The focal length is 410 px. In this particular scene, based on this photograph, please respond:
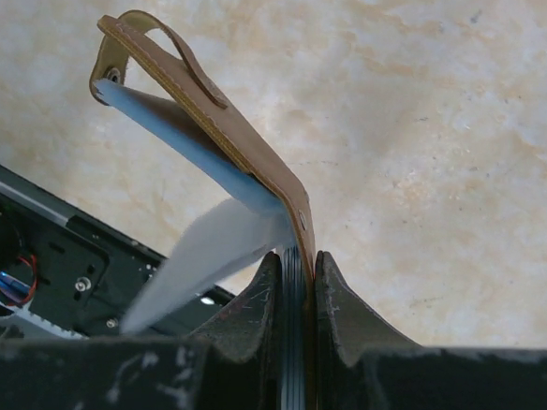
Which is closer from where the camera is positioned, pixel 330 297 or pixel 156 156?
pixel 330 297

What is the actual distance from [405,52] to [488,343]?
0.29 m

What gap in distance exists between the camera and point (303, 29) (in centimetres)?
30.1

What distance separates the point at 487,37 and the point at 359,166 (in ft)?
0.44

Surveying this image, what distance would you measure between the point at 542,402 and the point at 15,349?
0.140 feet

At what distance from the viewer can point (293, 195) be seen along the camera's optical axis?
0.12 meters

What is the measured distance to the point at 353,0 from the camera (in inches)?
11.35

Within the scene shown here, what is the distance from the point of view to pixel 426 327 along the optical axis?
1.247ft

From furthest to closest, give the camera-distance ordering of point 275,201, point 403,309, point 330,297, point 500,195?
1. point 403,309
2. point 500,195
3. point 275,201
4. point 330,297

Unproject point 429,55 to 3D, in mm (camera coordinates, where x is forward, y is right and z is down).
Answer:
(294, 118, -113)

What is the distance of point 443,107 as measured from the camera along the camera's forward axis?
0.30 metres

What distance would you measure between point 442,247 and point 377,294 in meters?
0.07

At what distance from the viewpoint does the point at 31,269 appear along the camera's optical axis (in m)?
0.40

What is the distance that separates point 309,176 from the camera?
1.122ft

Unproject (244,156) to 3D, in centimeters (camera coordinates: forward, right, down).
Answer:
(11.2, -0.7, -1.3)

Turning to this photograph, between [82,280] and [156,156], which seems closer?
[156,156]

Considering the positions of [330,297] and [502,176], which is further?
[502,176]

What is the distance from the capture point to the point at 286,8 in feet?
0.97

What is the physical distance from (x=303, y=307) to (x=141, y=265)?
312mm

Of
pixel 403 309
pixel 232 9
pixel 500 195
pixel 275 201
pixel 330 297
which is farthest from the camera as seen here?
pixel 403 309

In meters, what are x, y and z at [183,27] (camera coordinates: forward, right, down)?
(0.313, -0.068, -0.134)

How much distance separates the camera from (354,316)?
0.09 metres

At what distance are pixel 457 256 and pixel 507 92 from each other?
145 mm
